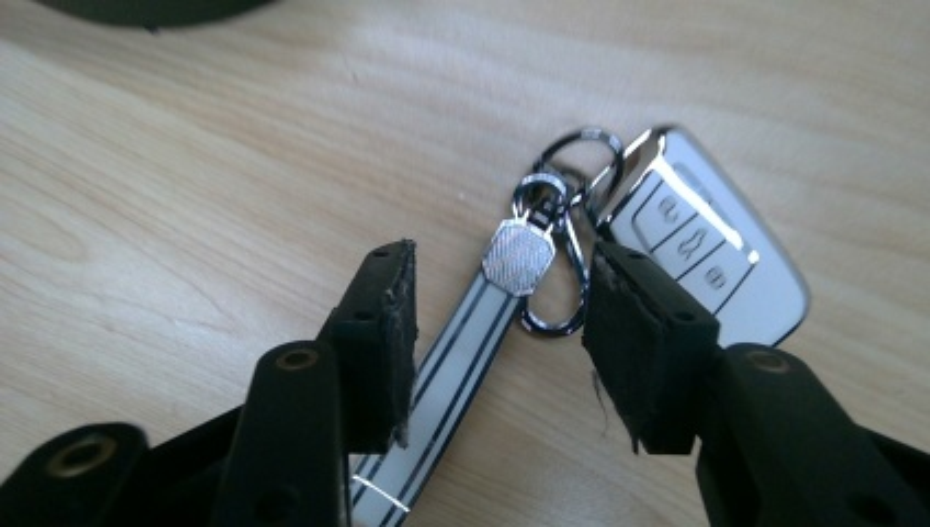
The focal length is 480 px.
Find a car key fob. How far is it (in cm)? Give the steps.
Position in the image: (672, 214)
Opposite edges: (626, 165), (790, 330)
Span in the image = sqrt((790 - 626)**2 + (330 - 165)**2) = 233 px
Real span ~ 6.2 cm
Depth = focal length * real span / span in the image = 480 * 6.2 / 233 = 12.8 cm
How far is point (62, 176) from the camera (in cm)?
13.7
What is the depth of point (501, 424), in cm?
13.9
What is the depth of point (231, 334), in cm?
13.7
